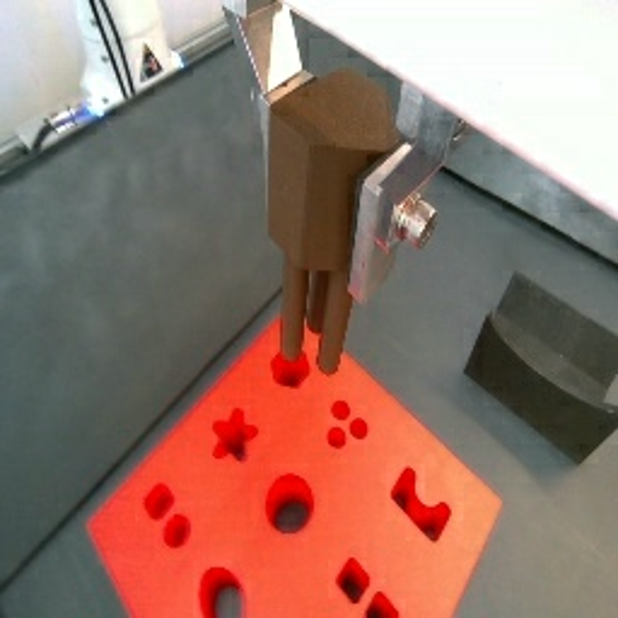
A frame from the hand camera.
camera distance: the peg near (322, 206) less than point (341, 406)? Write 1 for yes and 0 for no. It may not be in the frame, in which case answer 'n/a'.

1

Depth to point (556, 324), please.

Point (556, 324) sits about 404 millimeters away.

